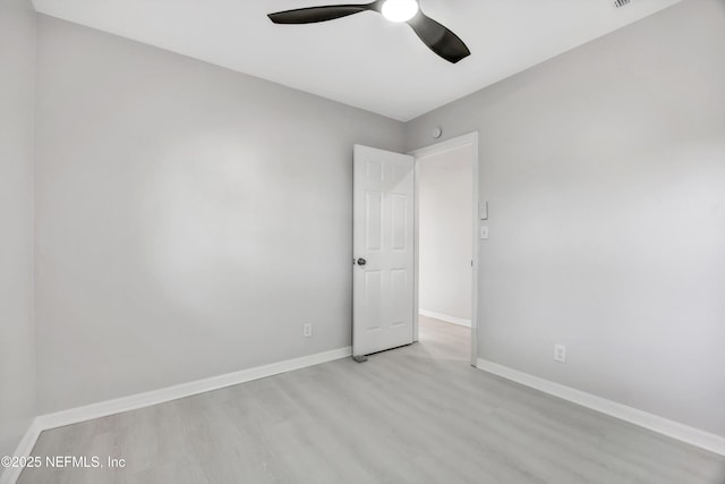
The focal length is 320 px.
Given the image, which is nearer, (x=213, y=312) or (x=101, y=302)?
(x=101, y=302)

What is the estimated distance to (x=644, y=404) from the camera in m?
2.03

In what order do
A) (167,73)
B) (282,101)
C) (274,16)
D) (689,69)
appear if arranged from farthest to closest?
(282,101)
(167,73)
(689,69)
(274,16)

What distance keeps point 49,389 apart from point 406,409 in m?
2.28

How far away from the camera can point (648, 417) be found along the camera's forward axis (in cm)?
200

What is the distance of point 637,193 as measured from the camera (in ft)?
6.78

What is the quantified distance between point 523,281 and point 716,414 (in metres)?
1.25

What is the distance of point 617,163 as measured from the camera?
2.15 m

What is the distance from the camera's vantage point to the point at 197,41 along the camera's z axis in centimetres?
226

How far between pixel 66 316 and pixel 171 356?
690 millimetres

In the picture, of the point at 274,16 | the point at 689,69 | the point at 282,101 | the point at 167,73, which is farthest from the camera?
the point at 282,101

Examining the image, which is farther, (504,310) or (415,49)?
(504,310)

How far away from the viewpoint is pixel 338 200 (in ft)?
10.6

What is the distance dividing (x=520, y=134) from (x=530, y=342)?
1730 mm

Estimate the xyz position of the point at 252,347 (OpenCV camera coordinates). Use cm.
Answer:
(-95, 90, 273)

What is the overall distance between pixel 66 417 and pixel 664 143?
13.5ft

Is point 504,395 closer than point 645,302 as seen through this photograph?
No

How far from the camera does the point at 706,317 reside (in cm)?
182

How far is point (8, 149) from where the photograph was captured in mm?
1565

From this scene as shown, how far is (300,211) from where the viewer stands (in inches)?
118

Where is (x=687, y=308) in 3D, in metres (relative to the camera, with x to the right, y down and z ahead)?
(1.92, 0.39, 1.88)

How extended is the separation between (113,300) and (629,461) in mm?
3233

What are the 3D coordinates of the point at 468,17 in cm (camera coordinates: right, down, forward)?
(67, -142, 202)
